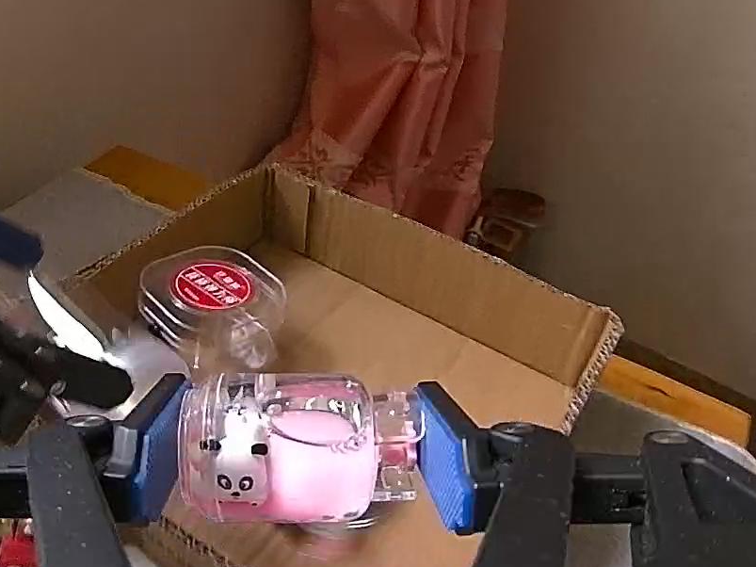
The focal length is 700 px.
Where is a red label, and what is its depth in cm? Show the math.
Pixel: (209, 283)
Edges: (171, 285), (252, 285)
Size in pixels = 252 - 171 = 81 px
True size ≈ 4.5 cm
Distance from the camera = focal length * true size / size in pixels = 700 * 4.5 / 81 = 38.9 cm
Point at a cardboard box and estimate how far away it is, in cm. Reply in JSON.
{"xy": [397, 305], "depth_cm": 45.6}
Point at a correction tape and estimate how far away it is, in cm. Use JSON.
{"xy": [281, 449], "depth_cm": 11.8}
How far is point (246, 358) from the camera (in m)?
0.379
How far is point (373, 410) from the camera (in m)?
0.122
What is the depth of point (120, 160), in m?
0.595
